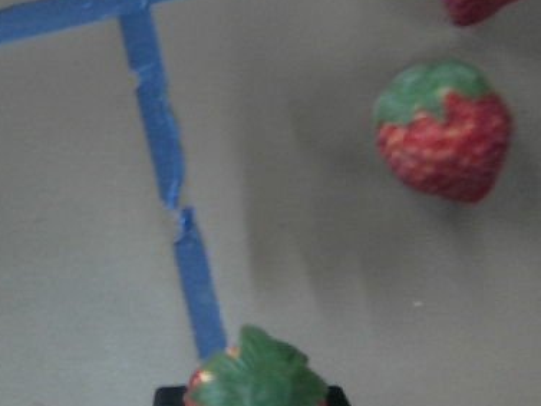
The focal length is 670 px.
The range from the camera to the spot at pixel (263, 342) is six inches.
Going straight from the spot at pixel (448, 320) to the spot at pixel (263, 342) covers three inches.
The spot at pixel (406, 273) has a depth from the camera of eight inches.
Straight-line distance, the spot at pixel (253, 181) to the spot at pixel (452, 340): three inches.
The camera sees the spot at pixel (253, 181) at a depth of eight inches.
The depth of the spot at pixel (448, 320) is eight inches.
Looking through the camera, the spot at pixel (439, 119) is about six inches away.
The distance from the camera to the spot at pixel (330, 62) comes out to seven inches.
